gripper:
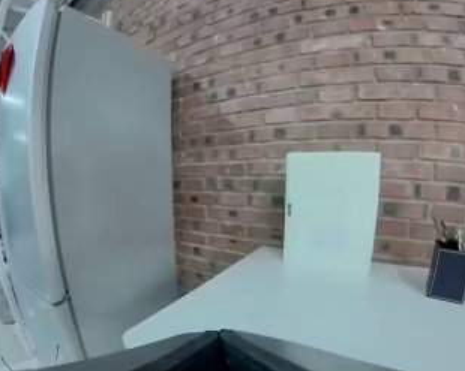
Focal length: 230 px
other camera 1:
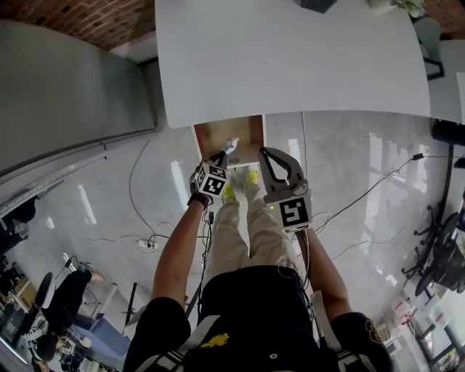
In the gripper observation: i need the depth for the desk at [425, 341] Close to 26.7 centimeters.
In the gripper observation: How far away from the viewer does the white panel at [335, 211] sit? About 57.4 centimeters.
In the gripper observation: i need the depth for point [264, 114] It's about 79.3 centimeters away.
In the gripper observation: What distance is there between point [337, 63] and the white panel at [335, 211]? That's roughly 47.5 centimeters.
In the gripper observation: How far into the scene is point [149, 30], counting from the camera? Roughly 104.7 centimeters from the viewpoint.
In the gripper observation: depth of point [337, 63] Approximately 66.8 centimeters.
